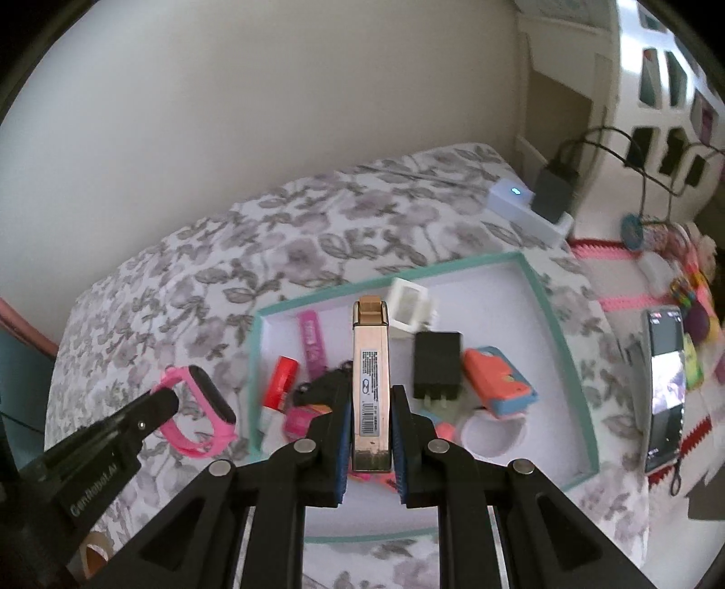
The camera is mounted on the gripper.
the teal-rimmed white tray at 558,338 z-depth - 21.1 cm
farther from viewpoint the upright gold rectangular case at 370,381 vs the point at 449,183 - the point at 449,183
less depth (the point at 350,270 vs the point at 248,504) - the point at 248,504
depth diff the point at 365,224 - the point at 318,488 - 28.7 cm
